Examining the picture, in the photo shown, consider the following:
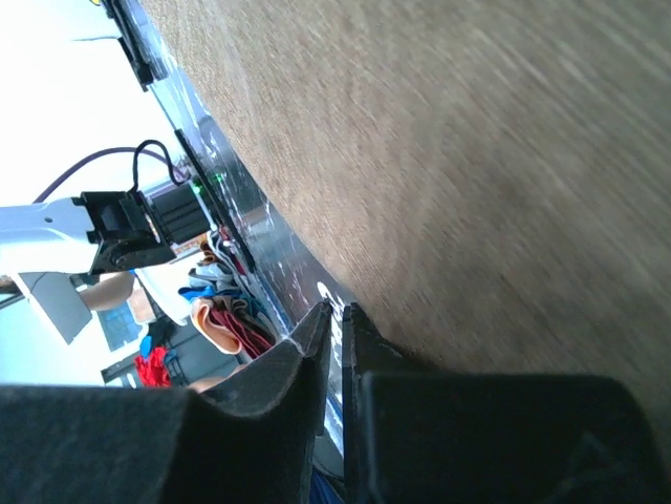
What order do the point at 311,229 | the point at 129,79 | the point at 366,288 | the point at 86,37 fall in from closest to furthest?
1. the point at 366,288
2. the point at 311,229
3. the point at 86,37
4. the point at 129,79

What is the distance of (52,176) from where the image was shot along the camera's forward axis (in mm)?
751

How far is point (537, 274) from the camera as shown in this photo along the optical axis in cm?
5.9

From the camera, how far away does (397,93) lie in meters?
0.070

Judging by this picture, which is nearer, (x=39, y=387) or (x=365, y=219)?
(x=39, y=387)

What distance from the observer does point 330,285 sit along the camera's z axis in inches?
6.99

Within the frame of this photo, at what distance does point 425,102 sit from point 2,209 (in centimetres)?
47.7

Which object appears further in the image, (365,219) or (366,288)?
(366,288)

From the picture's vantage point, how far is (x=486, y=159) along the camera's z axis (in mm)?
58

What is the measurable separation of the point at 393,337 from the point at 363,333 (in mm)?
18

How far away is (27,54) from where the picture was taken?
0.596 m

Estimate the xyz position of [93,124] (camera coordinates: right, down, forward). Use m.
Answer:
(-0.371, -0.196, 0.717)

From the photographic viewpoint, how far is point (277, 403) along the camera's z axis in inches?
2.63

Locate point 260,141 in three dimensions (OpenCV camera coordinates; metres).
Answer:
(-0.026, -0.038, 0.158)

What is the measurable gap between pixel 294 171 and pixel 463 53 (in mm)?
89

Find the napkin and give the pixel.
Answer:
(542,156)

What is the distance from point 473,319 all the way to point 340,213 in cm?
5.0

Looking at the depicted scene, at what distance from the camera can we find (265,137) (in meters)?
0.151
